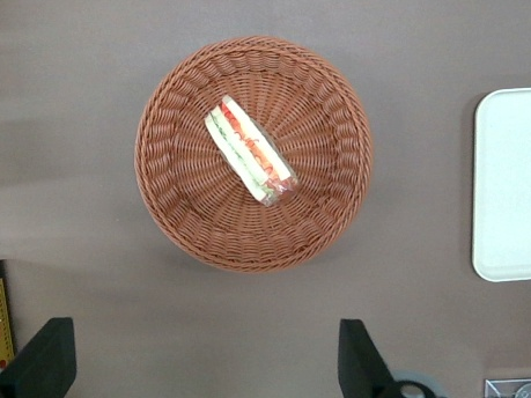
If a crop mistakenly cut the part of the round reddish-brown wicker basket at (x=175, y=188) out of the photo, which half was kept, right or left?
right
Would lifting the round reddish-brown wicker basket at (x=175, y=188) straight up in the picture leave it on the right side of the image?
no
